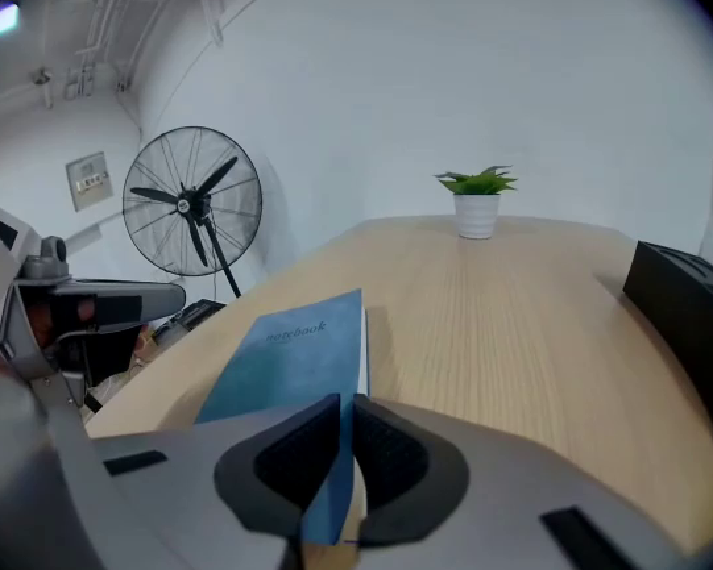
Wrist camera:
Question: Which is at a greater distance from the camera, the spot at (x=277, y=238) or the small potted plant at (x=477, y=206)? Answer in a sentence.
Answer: Given the spot at (x=277, y=238) and the small potted plant at (x=477, y=206), the farther one from the lens is the spot at (x=277, y=238).

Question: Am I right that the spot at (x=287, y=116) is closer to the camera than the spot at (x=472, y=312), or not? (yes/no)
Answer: No

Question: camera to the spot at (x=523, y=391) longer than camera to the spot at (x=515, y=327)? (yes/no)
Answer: No

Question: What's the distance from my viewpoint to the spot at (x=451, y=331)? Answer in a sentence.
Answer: The spot at (x=451, y=331) lies at roughly 18.6 cm from the camera.

